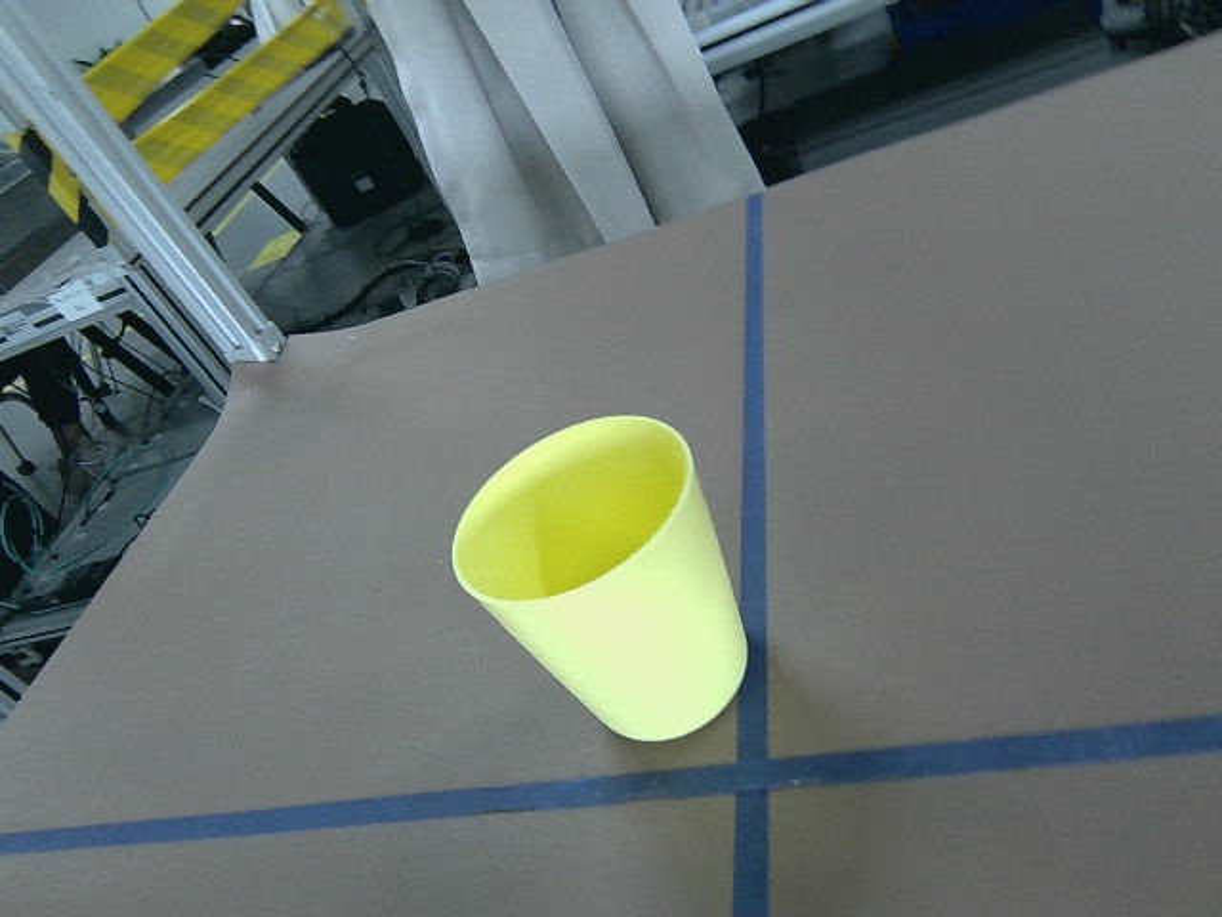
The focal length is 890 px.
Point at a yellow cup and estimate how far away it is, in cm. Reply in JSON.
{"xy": [587, 549], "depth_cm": 30.5}
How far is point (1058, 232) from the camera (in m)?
0.411
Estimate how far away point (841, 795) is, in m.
0.254
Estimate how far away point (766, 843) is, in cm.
25.1
